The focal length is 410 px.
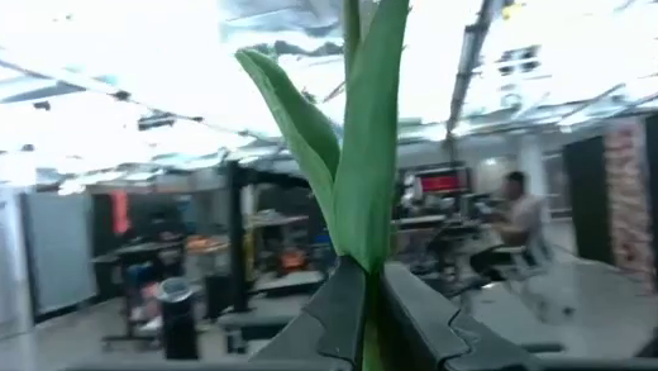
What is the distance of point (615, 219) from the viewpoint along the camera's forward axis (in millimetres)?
4364

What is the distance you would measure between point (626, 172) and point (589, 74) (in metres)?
1.299

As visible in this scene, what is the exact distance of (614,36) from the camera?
412.4cm

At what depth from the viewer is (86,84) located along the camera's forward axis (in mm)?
3512

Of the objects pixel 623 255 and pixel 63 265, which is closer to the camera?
pixel 623 255

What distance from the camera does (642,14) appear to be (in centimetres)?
384.8

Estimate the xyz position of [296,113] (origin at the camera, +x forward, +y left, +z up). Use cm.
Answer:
(11.4, 0.9, 2.0)

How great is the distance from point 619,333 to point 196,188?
4489mm

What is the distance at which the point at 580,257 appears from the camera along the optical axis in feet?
17.201

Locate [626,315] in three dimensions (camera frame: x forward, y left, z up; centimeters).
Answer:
(341.5, -256.0, -111.9)

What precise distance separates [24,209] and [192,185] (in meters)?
1.989

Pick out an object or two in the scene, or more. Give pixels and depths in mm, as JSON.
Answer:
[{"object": "seated person", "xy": [518, 213], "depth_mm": 3866}]

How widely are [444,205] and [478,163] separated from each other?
1070mm

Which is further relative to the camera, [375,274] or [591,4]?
[591,4]

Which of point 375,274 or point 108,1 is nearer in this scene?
point 375,274

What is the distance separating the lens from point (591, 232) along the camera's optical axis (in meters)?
4.913

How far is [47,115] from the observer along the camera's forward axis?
4.863m

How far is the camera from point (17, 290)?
4910 mm
